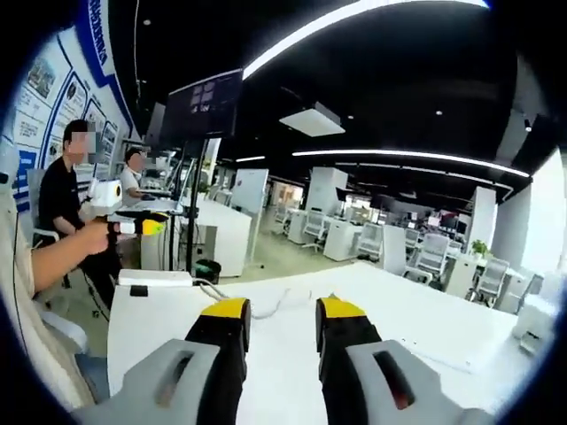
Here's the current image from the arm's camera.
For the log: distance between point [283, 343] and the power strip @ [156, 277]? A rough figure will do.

That's roughly 0.4 meters.

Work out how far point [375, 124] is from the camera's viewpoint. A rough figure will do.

3.0 meters from the camera.

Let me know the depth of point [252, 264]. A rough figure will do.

Somewhere near 2.7 meters.

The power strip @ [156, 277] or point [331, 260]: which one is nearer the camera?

The power strip @ [156, 277], by the look of it.

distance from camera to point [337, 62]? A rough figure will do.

I'd say 1.7 meters.

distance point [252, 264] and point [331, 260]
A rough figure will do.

They're about 1.7 meters apart.

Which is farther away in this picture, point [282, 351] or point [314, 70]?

Point [314, 70] sits farther back.

